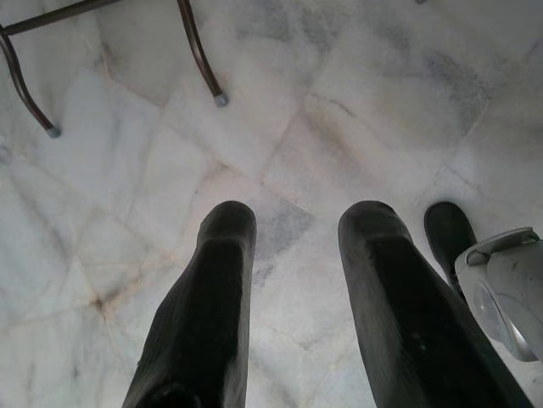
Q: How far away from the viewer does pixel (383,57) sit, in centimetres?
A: 60.2 cm
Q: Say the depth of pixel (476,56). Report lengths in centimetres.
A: 56.4 cm
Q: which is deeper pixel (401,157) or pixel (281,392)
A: pixel (281,392)
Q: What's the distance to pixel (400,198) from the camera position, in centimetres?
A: 60.7 cm
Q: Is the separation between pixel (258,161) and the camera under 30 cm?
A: no
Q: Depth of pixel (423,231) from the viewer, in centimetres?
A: 60.4 cm
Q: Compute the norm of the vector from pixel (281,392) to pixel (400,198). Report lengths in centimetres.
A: 44.6 cm
